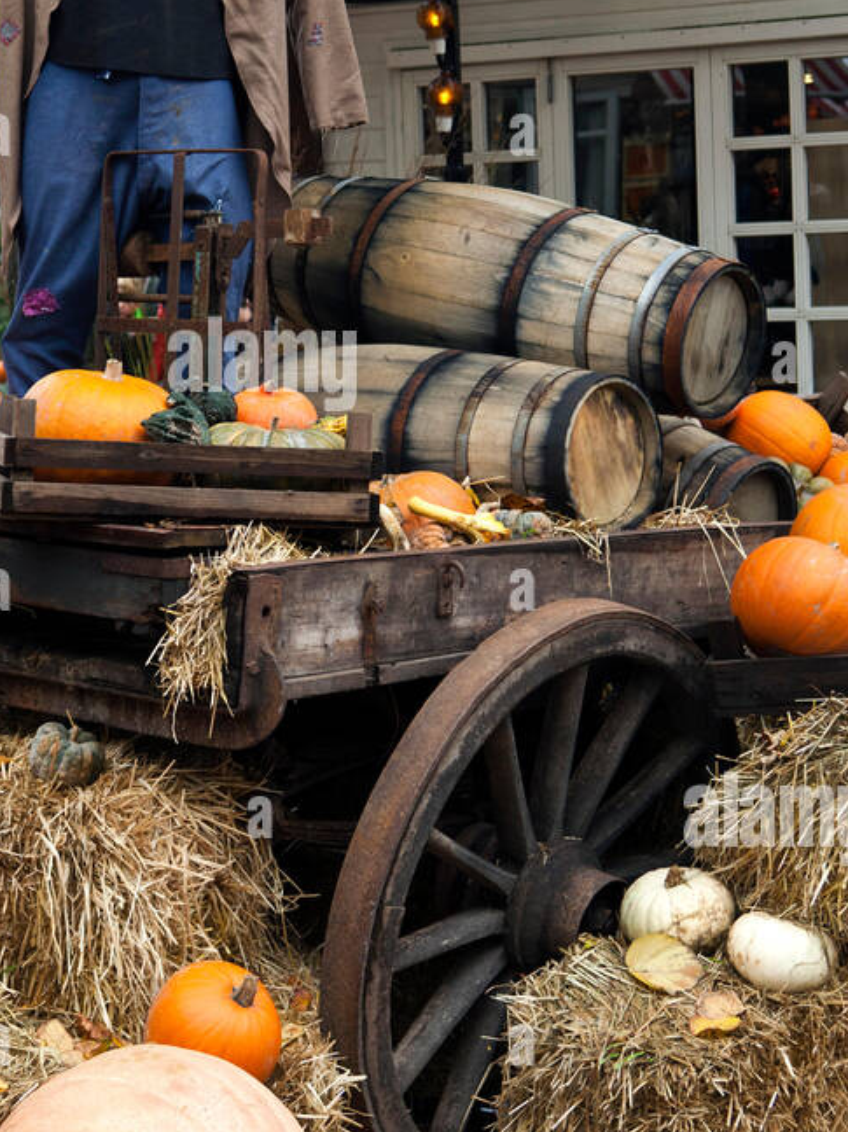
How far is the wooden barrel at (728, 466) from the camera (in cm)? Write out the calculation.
Edge pixels: (664, 461), (795, 486)
Physical span ≈ 28.6 cm
Span in the image = √((795 − 664)² + (486 − 461)²) = 133 px
Focal length ≈ 2120 px
Depth = focal length × physical span ÷ span in the image = 2120 × 28.6 ÷ 133 = 455.9 cm
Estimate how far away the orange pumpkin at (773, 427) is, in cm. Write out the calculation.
Edge pixels: (732, 412), (832, 447)
Physical span ≈ 24.8 cm
Span in the image = √((832 − 732)² + (447 − 412)²) = 106 px
Depth = focal length × physical span ÷ span in the image = 2120 × 24.8 ÷ 106 = 496.0 cm
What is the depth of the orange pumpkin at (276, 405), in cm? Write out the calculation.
Edge pixels: (235, 409), (317, 409)
Physical span ≈ 14.9 cm
Span in the image = 317 − 235 = 82 px
Depth = focal length × physical span ÷ span in the image = 2120 × 14.9 ÷ 82 = 385.2 cm
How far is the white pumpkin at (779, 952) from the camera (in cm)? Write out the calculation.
Edge pixels: (726, 952), (835, 952)
Physical span ≈ 18.0 cm
Span in the image = 835 − 726 = 109 px
Depth = focal length × physical span ÷ span in the image = 2120 × 18.0 ÷ 109 = 350.1 cm
